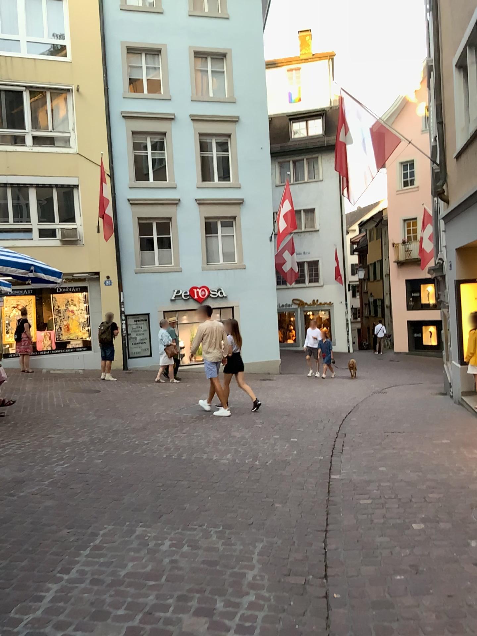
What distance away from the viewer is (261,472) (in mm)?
4809

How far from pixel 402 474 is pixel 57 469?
306 cm

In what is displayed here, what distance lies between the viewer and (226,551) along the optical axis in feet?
10.4

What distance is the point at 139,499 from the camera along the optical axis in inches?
159

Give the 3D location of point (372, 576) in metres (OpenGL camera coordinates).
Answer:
(0.73, -1.43, -2.85)

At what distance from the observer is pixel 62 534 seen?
3.37m

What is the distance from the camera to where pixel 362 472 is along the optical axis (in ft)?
15.6

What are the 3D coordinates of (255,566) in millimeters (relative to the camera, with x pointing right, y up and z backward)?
(104, -1443, -2982)

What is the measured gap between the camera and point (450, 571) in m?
2.84

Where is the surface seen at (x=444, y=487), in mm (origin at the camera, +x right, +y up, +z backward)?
(1662, -1411, -4234)

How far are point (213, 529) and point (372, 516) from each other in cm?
112

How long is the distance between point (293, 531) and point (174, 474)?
1501 millimetres

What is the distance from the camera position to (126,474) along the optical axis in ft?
15.2

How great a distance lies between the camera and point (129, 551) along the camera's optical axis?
313 cm

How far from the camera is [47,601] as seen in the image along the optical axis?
2590 millimetres
